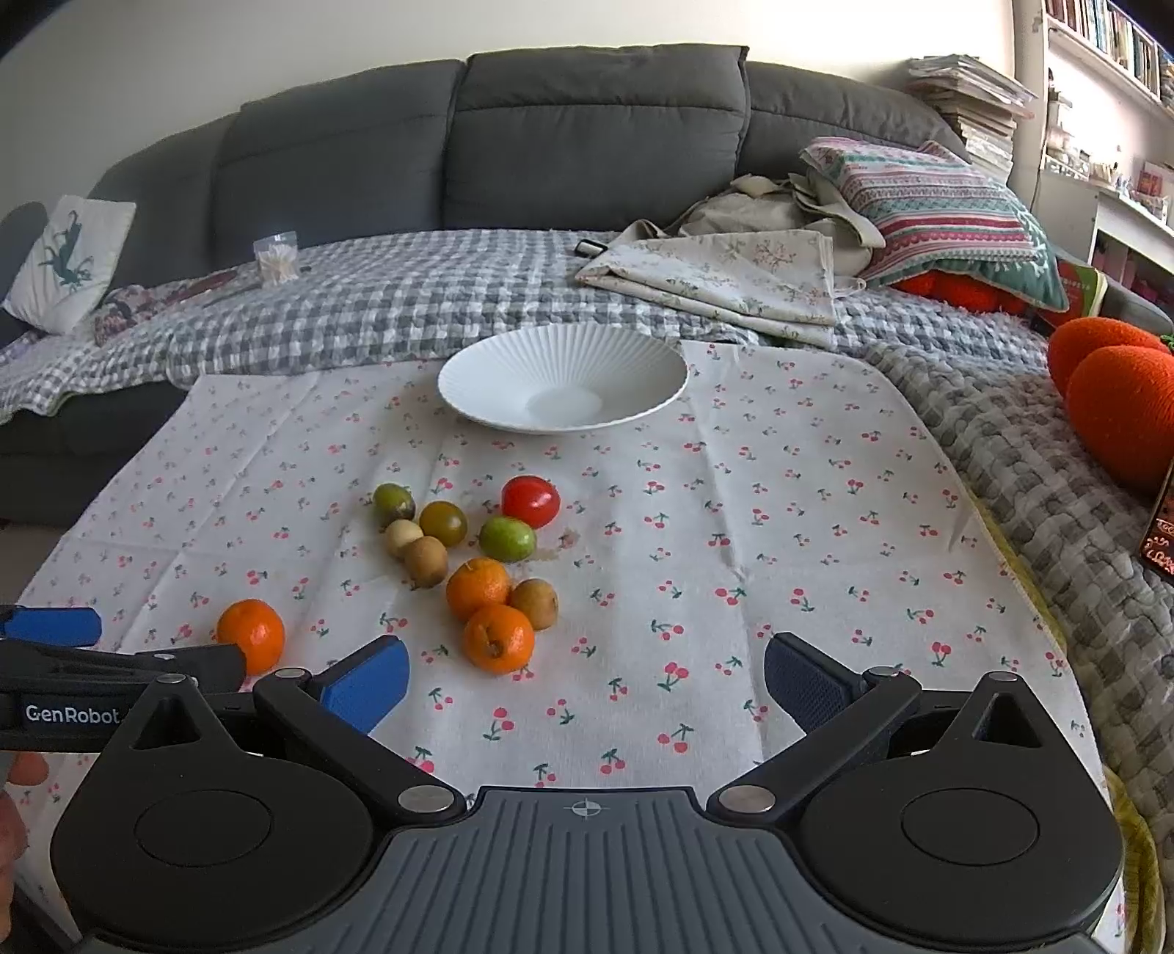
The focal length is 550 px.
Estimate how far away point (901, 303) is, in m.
0.61
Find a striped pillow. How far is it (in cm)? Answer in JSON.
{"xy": [931, 207], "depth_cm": 56.9}
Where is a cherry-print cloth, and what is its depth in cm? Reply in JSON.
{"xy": [789, 494], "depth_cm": 37.7}
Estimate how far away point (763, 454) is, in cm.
42.0
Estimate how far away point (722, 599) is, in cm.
30.4
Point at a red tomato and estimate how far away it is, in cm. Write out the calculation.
Position in the image: (532, 501)
Opposite edges: (502, 487), (557, 512)
Apparent size = sqrt((557 - 502)**2 + (512 - 487)**2) = 60 px
Real size ~ 3.8 cm
Depth = focal length * real size / apparent size = 550 * 3.8 / 60 = 34.8 cm
